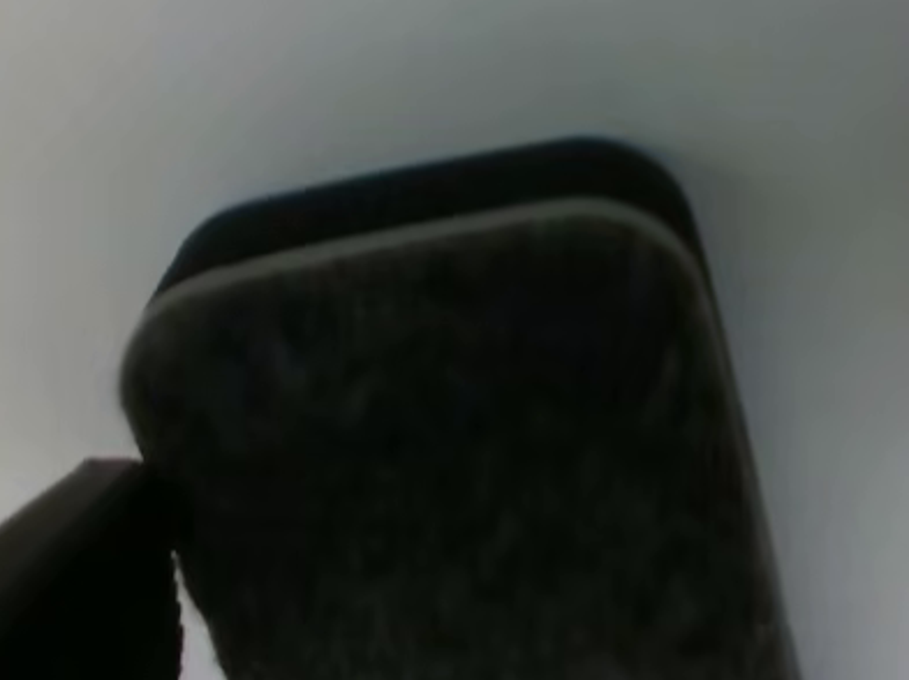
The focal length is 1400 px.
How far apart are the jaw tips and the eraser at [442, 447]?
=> 1.9 cm
